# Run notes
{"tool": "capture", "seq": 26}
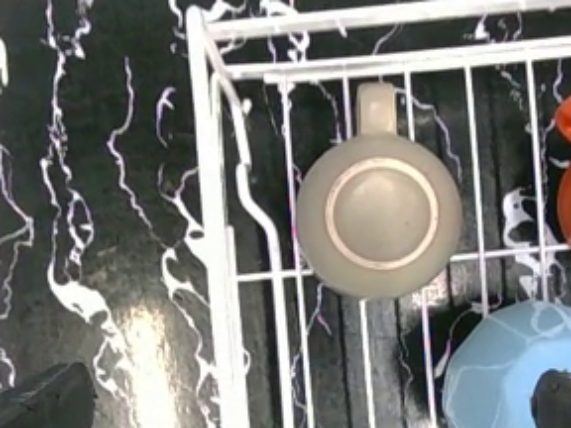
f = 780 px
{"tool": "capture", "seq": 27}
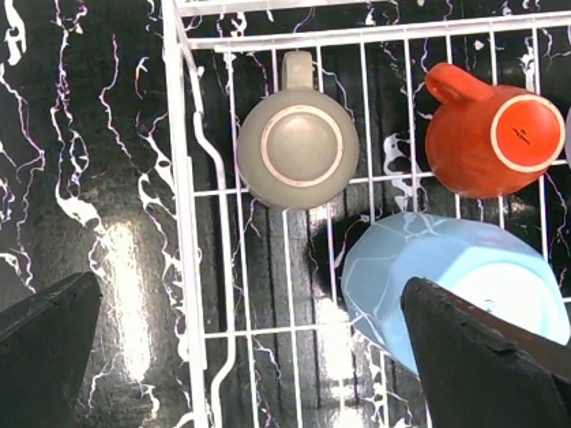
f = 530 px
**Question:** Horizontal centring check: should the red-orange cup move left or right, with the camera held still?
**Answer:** left

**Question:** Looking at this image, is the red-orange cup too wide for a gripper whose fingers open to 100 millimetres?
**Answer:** no

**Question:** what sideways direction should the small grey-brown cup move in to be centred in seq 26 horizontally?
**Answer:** left

